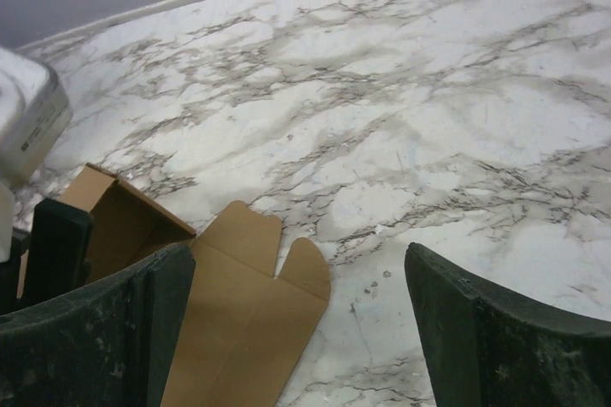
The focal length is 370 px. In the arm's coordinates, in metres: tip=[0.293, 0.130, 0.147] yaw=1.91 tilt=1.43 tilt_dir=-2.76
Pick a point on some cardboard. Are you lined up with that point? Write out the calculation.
Cardboard: pixel (254, 313)
Where the gripper would land if lowered straight down: (359, 328)
Offset right in the image ~ -0.081 m
Offset up in the image ~ 0.016 m
Image right, in the arm's axes = (cos(yaw), sin(yaw)) = (cos(1.91), sin(1.91)) = (-0.333, 0.943)
Image up, in the arm's axes = (-sin(yaw), cos(yaw)) = (-0.943, -0.333)
Move = offset right * image right + offset up * image up = -0.081 * (-0.333, 0.943) + 0.016 * (-0.943, -0.333) = (0.012, -0.082) m
Target = tip + move = (0.293, 0.130) + (0.012, -0.082) = (0.305, 0.048) m
Length of the move = sqrt(0.012**2 + (-0.082)**2) = 0.083 m
Lined up (within 0.02 m)? 0.083 >= 0.02, so no
